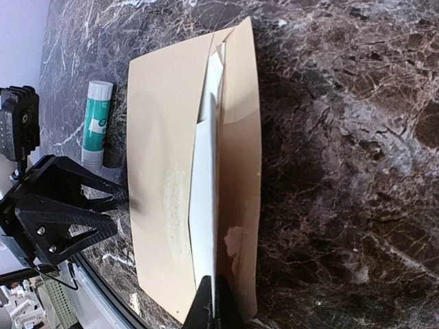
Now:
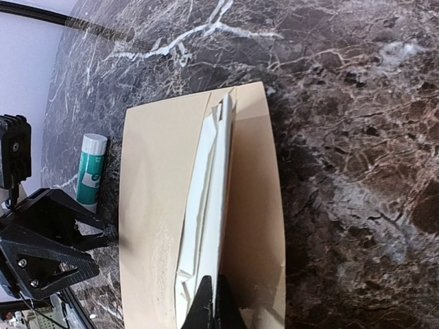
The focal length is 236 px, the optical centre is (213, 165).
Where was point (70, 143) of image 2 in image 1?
[71, 98]
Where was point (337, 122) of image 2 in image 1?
[344, 48]
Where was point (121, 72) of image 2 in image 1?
[124, 19]
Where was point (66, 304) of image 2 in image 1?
[73, 264]
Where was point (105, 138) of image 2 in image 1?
[111, 84]
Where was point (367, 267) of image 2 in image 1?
[377, 178]
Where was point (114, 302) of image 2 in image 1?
[124, 249]
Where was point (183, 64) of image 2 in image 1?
[193, 3]
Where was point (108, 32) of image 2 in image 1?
out of view
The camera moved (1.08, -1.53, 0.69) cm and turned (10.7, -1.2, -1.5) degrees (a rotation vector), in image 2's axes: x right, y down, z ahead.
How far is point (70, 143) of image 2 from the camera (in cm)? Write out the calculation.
Same point in image 1: (71, 98)
Lens distortion: too large to triangulate
Depth by eye: about 30.9 cm
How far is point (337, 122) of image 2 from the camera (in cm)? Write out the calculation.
Same point in image 1: (344, 48)
Lens distortion: too large to triangulate
Depth by eye: about 7.6 cm
